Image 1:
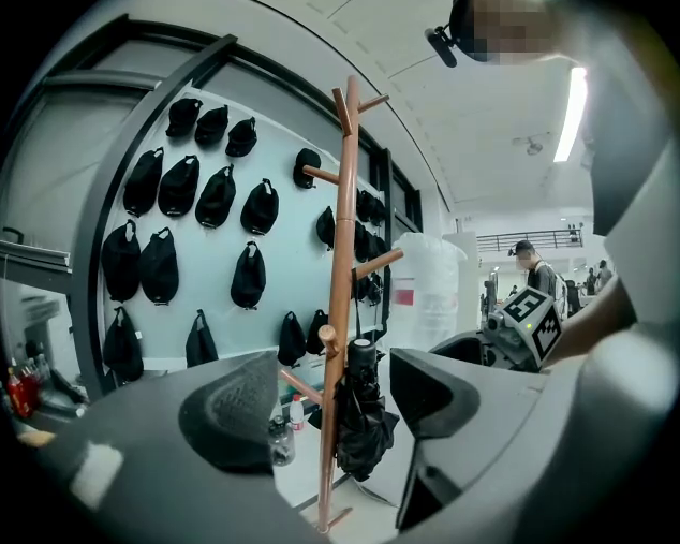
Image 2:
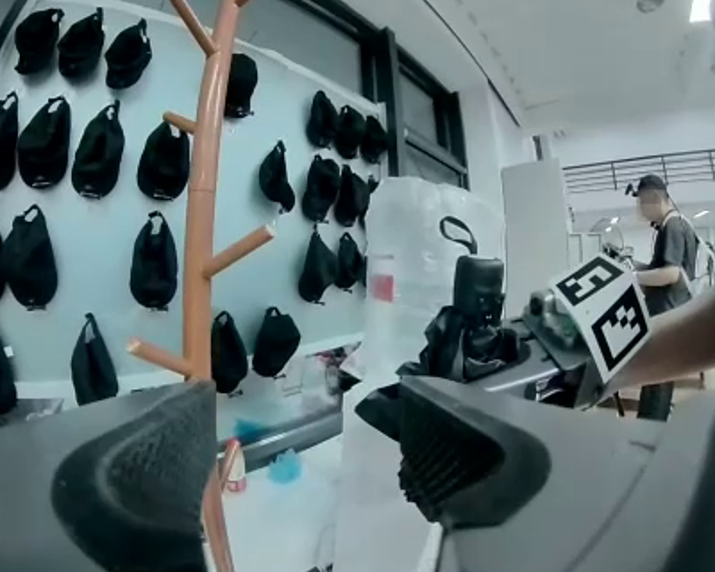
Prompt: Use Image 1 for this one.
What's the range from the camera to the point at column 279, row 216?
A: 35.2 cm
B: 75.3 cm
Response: B: 75.3 cm

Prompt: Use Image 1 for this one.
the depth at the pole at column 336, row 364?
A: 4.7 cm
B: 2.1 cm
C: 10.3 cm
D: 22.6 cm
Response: D: 22.6 cm

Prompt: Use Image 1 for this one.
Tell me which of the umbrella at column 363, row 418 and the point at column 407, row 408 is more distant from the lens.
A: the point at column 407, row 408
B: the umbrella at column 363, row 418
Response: B: the umbrella at column 363, row 418

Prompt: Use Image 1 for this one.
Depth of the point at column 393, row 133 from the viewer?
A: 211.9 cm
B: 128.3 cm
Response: B: 128.3 cm

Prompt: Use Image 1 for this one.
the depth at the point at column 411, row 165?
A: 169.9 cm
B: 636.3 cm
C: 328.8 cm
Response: A: 169.9 cm

